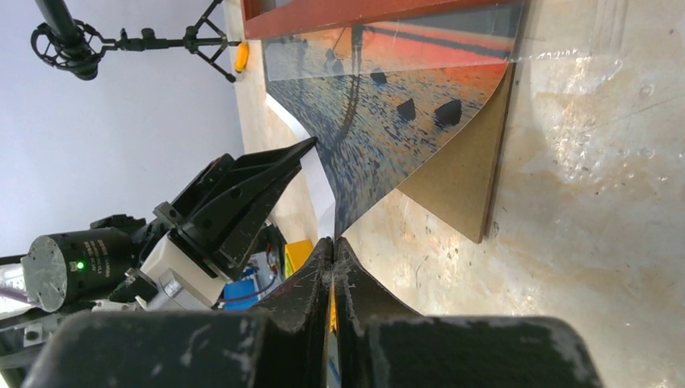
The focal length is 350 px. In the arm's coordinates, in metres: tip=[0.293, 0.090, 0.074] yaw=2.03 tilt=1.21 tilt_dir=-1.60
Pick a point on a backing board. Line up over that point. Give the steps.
Backing board: pixel (464, 178)
Going straight down, the gripper lands at: (451, 218)
Offset right in the picture ≈ 0.006 m
Offset up in the picture ≈ 0.024 m
Picture right, in the arm's axes = (cos(yaw), sin(yaw)) = (cos(2.03), sin(2.03)) = (-0.443, 0.896)
Picture up, in the arm's axes = (-sin(yaw), cos(yaw)) = (-0.896, -0.443)
Move = offset right × picture right + offset up × picture up = 0.006 × (-0.443, 0.896) + 0.024 × (-0.896, -0.443) = (-0.024, -0.005) m
Target = tip + move = (0.293, 0.090) + (-0.024, -0.005) = (0.269, 0.085) m
Length of the move = √((-0.024)² + (-0.005)²) = 0.025 m
Lined up already (within 0.02 m)? 0.025 ≥ 0.02, so no
